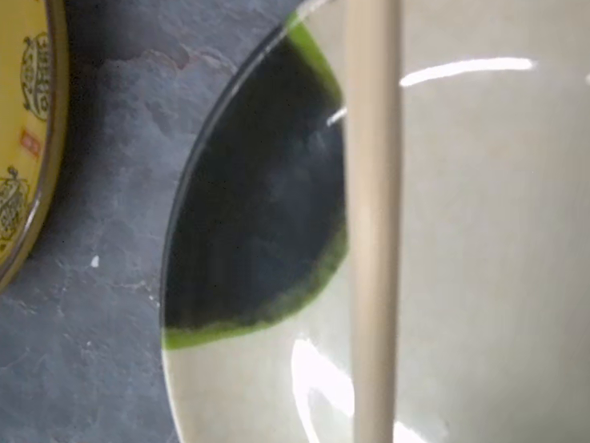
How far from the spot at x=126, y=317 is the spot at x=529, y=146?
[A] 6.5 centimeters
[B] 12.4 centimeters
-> [B] 12.4 centimeters
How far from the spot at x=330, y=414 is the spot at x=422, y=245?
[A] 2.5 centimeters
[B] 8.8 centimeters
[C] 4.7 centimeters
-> [C] 4.7 centimeters
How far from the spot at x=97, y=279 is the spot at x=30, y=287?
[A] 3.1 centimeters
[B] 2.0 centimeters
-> [A] 3.1 centimeters
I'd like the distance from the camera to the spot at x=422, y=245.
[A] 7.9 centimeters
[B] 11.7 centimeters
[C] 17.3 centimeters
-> [B] 11.7 centimeters
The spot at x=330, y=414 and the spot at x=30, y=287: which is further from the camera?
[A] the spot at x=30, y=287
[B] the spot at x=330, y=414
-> [A] the spot at x=30, y=287
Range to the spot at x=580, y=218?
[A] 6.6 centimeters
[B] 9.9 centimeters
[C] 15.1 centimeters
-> [B] 9.9 centimeters
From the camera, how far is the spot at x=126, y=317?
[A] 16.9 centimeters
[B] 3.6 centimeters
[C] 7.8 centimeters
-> [A] 16.9 centimeters
